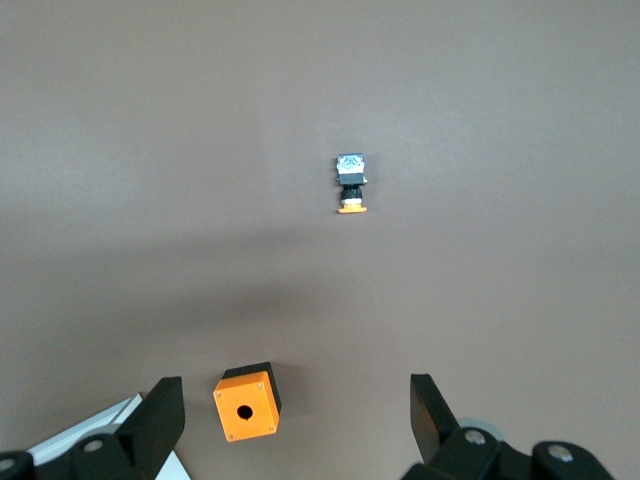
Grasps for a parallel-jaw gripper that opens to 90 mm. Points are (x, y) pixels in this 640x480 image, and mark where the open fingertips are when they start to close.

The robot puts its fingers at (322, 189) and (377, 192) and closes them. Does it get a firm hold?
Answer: Yes

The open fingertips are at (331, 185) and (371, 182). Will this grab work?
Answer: Yes

